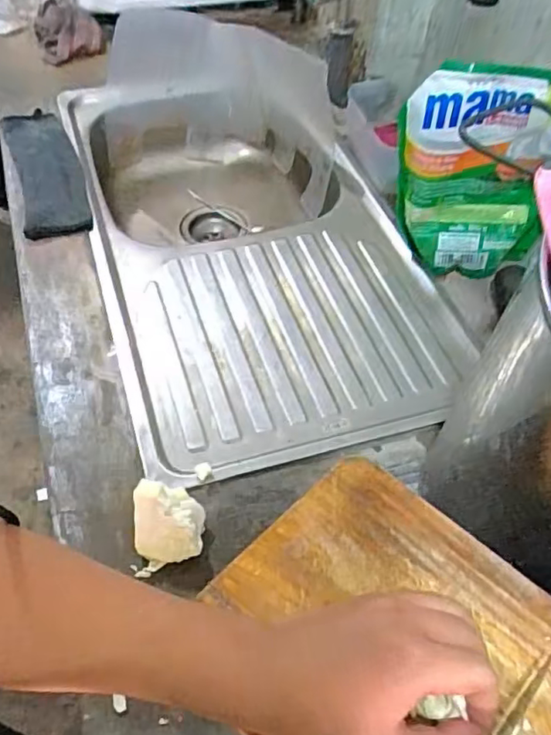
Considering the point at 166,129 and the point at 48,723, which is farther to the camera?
the point at 166,129

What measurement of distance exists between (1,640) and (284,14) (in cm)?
128.4

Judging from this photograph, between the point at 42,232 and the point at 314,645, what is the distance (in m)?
0.689

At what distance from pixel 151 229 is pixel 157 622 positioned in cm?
83.1

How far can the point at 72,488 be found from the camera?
1.847 feet

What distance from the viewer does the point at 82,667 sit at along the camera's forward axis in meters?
0.270

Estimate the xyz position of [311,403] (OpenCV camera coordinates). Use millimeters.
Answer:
(37, 39, 637)

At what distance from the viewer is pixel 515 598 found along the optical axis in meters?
0.356

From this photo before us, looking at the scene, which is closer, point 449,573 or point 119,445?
point 449,573

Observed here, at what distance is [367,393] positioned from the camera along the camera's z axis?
25.56 inches

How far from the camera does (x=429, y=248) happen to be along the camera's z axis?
751 millimetres

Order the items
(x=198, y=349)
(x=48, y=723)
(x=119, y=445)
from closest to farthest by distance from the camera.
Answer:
(x=48, y=723), (x=119, y=445), (x=198, y=349)

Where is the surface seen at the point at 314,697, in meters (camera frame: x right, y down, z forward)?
(0.019, 0.155, 0.270)

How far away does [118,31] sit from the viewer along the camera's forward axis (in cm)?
98.7

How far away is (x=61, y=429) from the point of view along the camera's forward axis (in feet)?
1.982

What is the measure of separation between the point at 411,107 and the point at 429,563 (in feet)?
1.603

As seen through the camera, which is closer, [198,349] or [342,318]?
[198,349]

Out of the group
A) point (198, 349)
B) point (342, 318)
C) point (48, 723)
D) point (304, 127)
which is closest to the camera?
point (48, 723)

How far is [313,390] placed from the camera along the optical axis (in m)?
0.651

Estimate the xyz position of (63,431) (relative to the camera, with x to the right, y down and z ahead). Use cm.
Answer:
(-21.8, 6.6, 60.3)

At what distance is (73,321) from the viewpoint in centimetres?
69.4

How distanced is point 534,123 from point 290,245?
0.302m

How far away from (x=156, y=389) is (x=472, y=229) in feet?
1.358
